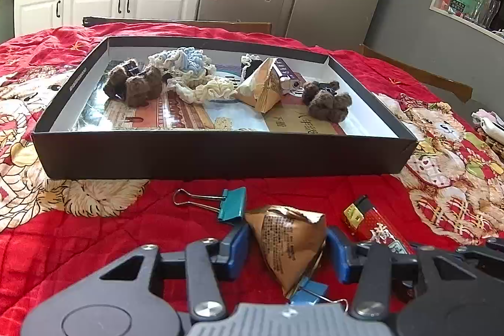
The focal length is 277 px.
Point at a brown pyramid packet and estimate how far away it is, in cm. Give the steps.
Location: (290, 246)
Edge pixels: (262, 257), (326, 227)
Size in the image = sqrt((326 - 262)**2 + (257 - 227)**2) = 71 px
Real size ~ 3.6 cm
Depth = focal length * real size / size in the image = 277 * 3.6 / 71 = 14.0 cm
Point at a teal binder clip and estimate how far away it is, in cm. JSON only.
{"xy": [231, 206], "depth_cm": 17.1}
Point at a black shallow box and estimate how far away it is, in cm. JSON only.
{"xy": [219, 157], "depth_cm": 18.6}
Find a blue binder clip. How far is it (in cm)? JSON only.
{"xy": [309, 292], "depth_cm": 13.5}
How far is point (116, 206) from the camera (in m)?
0.153
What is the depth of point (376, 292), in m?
0.067
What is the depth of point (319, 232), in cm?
13.1
